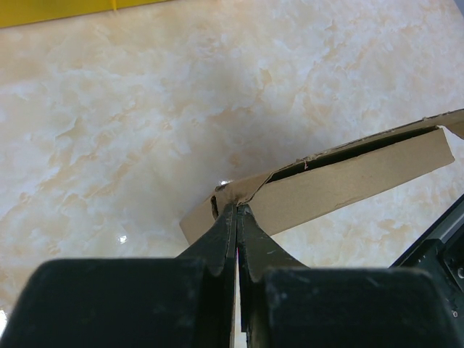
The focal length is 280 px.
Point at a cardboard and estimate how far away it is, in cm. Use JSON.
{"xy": [288, 196], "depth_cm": 16.4}
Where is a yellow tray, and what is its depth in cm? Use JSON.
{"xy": [17, 12], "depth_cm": 24.3}
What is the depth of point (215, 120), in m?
0.306
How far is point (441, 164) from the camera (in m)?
0.215
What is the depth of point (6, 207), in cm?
23.1
